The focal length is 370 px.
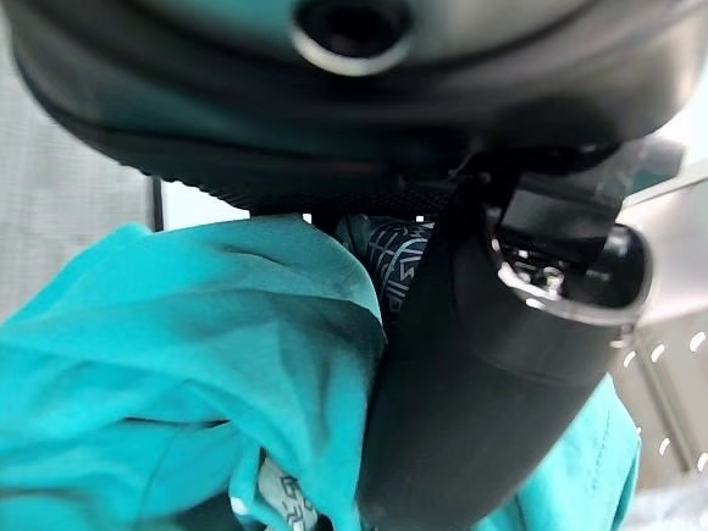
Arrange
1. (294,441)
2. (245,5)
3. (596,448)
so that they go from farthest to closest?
(596,448) → (294,441) → (245,5)

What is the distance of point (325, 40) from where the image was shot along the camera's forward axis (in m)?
0.049

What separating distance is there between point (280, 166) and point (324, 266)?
32 mm

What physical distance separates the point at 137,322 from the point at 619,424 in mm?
138

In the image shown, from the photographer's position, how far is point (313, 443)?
6.8 centimetres

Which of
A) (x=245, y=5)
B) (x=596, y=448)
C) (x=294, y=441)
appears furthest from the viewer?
(x=596, y=448)

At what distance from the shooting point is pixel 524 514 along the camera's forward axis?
0.284 ft

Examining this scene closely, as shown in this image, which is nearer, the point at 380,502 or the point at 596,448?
the point at 380,502

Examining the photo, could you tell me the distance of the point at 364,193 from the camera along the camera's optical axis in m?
0.079

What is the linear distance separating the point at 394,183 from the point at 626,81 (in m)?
0.037

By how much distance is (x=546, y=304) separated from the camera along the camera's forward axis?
0.051 metres

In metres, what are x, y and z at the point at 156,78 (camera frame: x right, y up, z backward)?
(-0.027, 0.025, -0.053)

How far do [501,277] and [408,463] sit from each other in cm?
4.1

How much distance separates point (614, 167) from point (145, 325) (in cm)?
8.9

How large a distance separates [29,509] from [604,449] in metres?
0.154

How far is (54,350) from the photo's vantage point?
3.00 inches

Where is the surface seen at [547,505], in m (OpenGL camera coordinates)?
(0.048, -0.060, -0.087)

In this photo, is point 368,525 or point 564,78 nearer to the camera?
point 564,78

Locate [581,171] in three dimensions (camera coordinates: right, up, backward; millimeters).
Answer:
(37, 15, -59)

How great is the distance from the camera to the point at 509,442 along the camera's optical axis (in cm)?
6.2

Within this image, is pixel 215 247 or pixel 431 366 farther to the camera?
pixel 215 247

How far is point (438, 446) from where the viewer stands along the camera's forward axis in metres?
0.065

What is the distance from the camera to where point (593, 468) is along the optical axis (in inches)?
4.01
